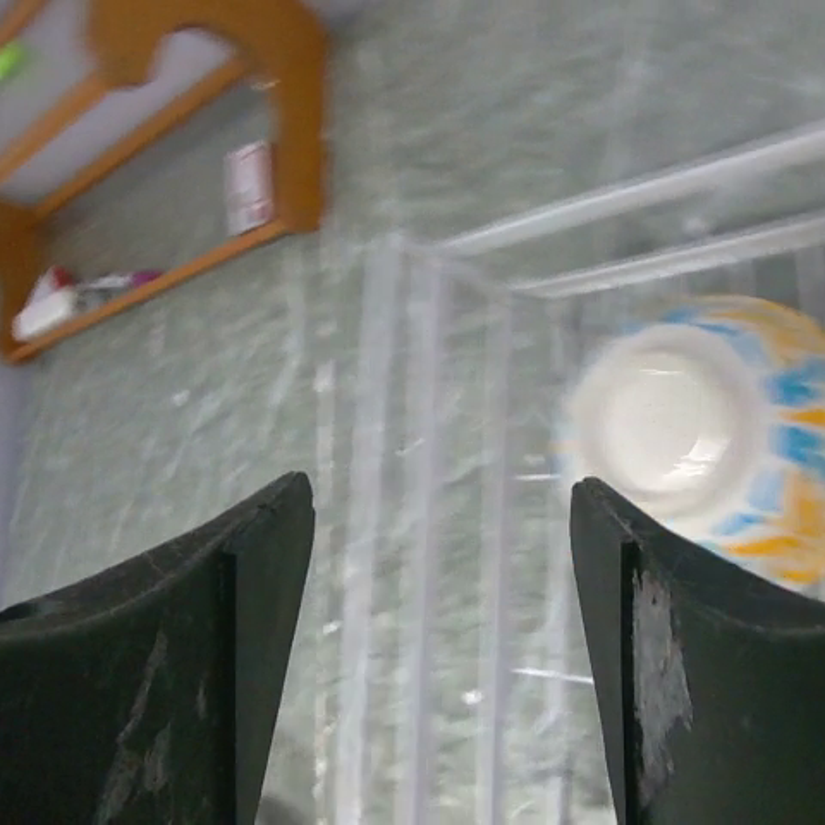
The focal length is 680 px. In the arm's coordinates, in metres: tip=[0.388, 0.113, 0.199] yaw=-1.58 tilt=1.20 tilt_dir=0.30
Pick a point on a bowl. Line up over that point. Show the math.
Bowl: at (726, 413)
Spot straight below the gripper: (721, 519)
Offset right in the image ≈ 0.033 m
Offset up in the image ≈ 0.028 m
Image right, in the arm's axes = (cos(yaw), sin(yaw)) = (cos(-1.58), sin(-1.58)) = (-0.009, -1.000)
Image up, in the arm's axes = (-sin(yaw), cos(yaw)) = (1.000, -0.009)
Move = offset right × image right + offset up × image up = 0.033 × (-0.009, -1.000) + 0.028 × (1.000, -0.009) = (0.028, -0.033) m
Target = tip + move = (0.388, 0.113) + (0.028, -0.033) = (0.416, 0.080) m
Distance to move = √(0.028² + (-0.033)²) = 0.043 m
Lined up before the move (within 0.02 m)? 0.043 ≥ 0.02, so no
